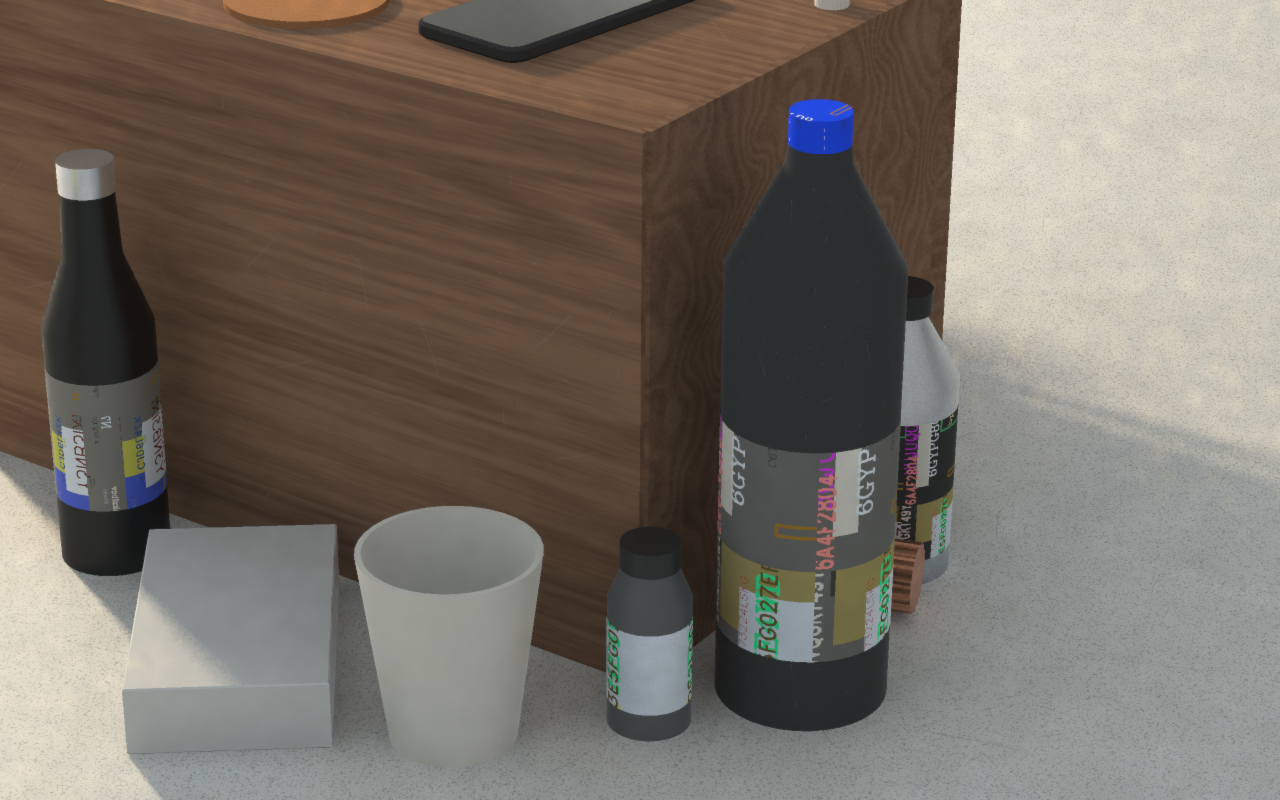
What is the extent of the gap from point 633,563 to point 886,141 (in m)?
0.30

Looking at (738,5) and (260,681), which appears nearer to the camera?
(260,681)

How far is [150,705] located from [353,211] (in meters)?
0.27

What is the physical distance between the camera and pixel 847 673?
1418 millimetres

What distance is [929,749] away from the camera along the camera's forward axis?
1.41 meters

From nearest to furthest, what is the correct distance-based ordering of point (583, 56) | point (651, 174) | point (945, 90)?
1. point (651, 174)
2. point (583, 56)
3. point (945, 90)

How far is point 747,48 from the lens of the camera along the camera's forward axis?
1445 millimetres

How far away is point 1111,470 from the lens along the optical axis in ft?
5.52

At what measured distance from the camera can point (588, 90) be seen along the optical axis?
1387 millimetres

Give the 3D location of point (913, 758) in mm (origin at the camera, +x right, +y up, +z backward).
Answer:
(134, -176, -1405)

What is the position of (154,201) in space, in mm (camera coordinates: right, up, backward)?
(-261, 107, -1541)

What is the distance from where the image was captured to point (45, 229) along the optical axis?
160.0 centimetres

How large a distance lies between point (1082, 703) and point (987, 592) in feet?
0.39

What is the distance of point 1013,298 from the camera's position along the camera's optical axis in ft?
6.26

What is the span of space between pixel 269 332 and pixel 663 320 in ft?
0.82

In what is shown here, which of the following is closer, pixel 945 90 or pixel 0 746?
pixel 0 746

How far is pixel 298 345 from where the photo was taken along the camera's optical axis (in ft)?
4.98
